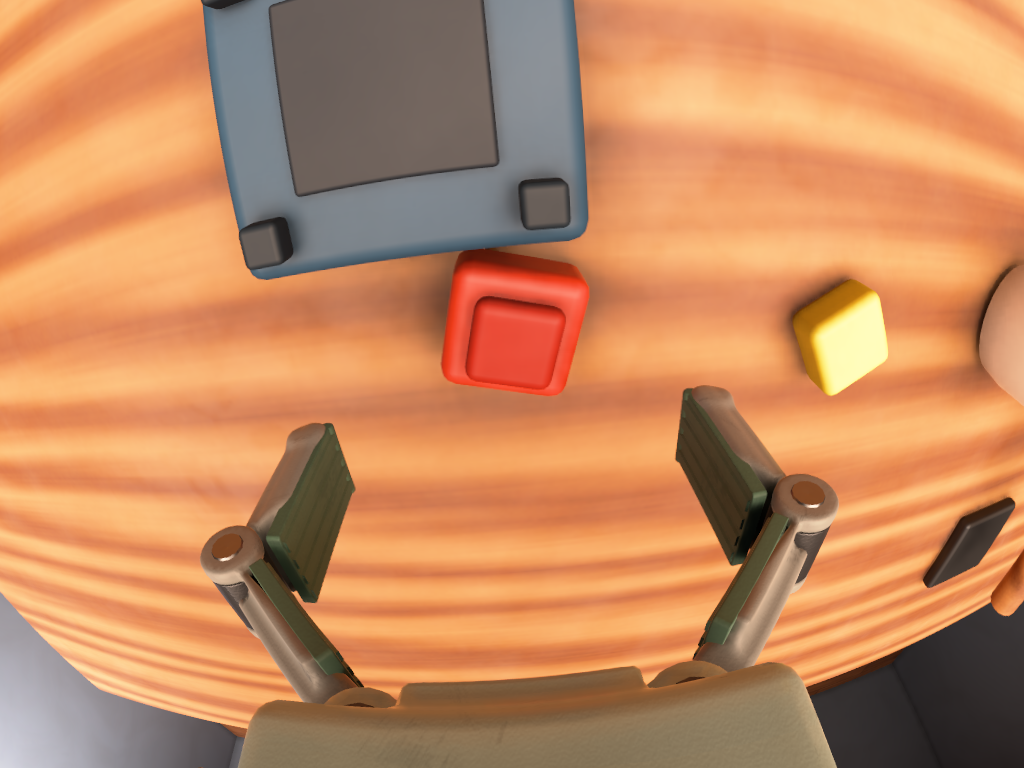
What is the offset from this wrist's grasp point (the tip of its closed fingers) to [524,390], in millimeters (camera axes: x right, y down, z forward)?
(5, -14, 30)

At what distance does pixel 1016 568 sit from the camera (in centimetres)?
22.0

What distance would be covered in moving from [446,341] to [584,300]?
46 millimetres

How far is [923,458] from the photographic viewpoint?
0.233 metres

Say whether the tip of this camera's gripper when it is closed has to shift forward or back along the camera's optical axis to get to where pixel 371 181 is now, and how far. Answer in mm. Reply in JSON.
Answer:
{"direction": "back", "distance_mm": 22}

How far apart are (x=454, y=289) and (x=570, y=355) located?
1.71 inches

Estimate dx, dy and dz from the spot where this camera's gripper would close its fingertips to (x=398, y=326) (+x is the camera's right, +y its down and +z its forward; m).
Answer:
(-0.042, -0.037, 0.044)

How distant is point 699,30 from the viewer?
0.418 ft

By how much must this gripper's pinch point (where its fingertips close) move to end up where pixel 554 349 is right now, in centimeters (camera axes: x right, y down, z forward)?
(1.3, -2.6, 1.3)

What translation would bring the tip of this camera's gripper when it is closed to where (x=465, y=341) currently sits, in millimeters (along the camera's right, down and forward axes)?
(-14, -29, 19)

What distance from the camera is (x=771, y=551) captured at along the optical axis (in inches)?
3.06

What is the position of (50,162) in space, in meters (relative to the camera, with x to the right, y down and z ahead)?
(-0.199, -0.095, 0.129)

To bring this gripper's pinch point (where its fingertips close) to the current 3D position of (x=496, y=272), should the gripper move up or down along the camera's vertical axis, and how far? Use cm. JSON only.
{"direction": "up", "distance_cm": 5.0}

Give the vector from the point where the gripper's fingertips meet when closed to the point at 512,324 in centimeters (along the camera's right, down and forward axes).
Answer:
(0.1, -3.3, 0.7)

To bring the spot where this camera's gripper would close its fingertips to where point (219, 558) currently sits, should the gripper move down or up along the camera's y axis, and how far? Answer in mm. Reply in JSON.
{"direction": "down", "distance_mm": 20}

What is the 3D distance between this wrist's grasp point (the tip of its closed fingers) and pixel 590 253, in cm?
7.5

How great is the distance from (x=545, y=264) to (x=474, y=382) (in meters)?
0.045

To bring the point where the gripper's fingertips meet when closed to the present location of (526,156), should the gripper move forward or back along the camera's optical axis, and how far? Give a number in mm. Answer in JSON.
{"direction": "back", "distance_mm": 21}

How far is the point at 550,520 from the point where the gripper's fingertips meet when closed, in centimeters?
11.2

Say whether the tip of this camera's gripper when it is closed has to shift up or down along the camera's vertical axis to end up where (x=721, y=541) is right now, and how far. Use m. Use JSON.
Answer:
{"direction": "down", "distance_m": 0.022}
